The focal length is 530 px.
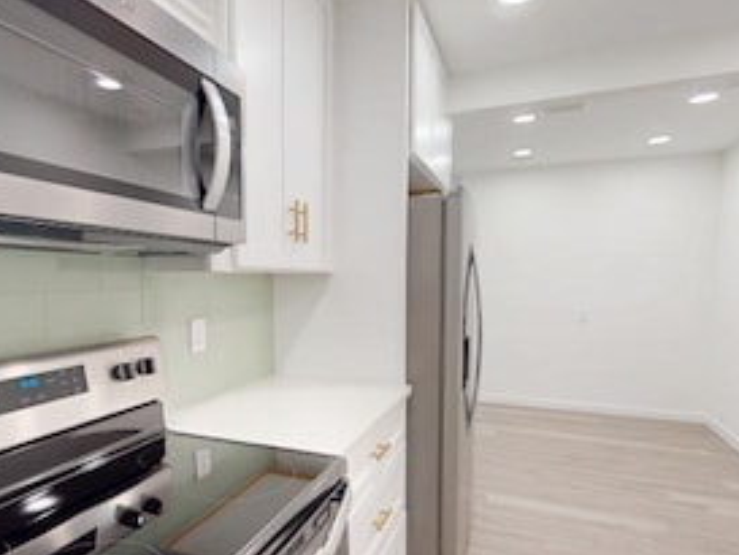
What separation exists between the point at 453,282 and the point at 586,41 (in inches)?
55.1

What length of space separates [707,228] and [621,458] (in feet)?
7.47

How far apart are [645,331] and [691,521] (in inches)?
92.5

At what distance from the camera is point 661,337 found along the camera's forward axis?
4.96 metres

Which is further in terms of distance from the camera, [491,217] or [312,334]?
[491,217]

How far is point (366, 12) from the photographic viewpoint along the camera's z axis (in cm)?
216

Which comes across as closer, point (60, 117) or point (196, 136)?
point (60, 117)

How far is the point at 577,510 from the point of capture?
3003mm

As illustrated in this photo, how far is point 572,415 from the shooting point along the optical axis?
497cm

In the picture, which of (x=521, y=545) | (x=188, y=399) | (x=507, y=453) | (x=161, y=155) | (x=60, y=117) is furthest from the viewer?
(x=507, y=453)

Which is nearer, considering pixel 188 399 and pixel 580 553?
pixel 188 399

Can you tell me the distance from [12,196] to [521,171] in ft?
16.6

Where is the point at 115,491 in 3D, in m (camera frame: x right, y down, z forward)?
(-0.51, 0.43, 1.00)

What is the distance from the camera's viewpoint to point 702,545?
2.66m

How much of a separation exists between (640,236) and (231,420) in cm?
457

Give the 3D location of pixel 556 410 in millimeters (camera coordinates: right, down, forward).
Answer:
(1724, 1290, 5127)

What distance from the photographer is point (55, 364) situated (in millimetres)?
1085

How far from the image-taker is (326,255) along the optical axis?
6.81ft

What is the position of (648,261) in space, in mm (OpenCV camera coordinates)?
(2460, -107, 5030)

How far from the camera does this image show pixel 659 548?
103 inches

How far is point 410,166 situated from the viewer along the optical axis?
7.56 feet

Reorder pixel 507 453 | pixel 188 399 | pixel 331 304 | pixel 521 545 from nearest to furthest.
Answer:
1. pixel 188 399
2. pixel 331 304
3. pixel 521 545
4. pixel 507 453

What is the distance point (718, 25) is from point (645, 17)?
0.37 metres
